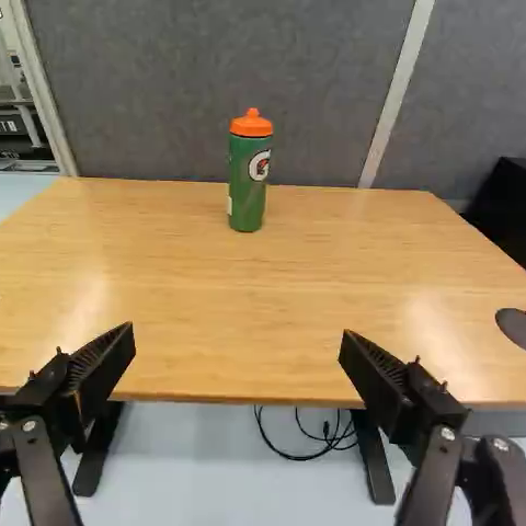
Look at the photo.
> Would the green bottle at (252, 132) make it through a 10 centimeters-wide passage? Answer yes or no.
Yes.
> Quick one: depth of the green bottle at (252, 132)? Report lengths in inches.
16.6
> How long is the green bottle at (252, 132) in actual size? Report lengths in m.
0.216
